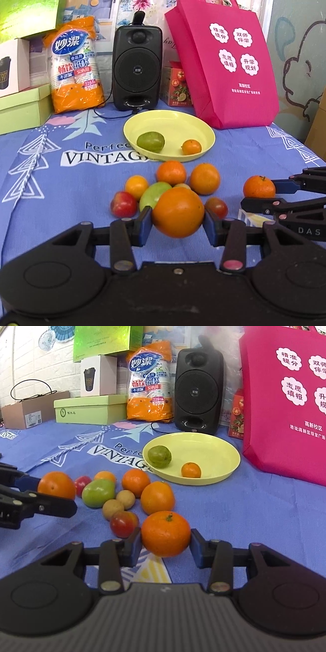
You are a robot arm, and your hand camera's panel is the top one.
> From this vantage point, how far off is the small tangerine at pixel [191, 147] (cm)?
Somewhere near 31.5 cm.
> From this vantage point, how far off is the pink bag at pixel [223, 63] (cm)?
Somewhere near 42.3 cm.
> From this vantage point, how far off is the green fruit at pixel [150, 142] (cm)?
Somewhere near 31.0 cm.
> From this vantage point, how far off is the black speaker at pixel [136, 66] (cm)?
Somewhere near 41.7 cm.
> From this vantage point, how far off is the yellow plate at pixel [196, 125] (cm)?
Somewhere near 41.9 cm.
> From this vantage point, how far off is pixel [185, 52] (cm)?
Somewhere near 42.4 cm.
